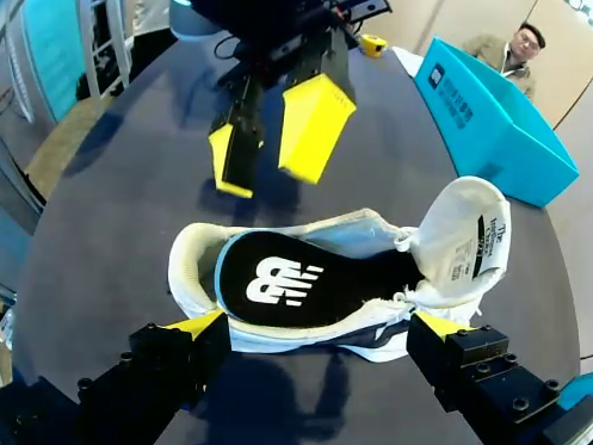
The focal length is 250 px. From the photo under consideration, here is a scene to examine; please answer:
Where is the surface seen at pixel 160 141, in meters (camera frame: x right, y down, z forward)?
(-0.195, -0.113, 0.306)

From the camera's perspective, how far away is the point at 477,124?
0.306 m

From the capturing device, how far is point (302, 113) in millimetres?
98

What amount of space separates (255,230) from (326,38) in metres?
0.117

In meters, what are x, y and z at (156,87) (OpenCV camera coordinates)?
(-0.272, -0.253, 0.374)

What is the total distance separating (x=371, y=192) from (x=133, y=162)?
0.322 meters

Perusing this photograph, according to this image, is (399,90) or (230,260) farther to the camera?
(399,90)

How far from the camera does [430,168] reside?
0.352 m

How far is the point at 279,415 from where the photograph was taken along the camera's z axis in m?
0.172

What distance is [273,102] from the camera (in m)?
0.376

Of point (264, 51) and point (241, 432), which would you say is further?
point (241, 432)

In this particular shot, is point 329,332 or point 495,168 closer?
point 329,332

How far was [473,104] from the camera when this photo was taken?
0.313 m

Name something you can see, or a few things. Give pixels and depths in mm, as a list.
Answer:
- raised tongue (458,230): 117 mm
- black insole (279,284): 153 mm

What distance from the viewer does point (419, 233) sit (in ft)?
0.481

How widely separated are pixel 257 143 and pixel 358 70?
1.638 ft

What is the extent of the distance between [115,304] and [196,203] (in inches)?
5.68

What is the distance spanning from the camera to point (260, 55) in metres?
0.135
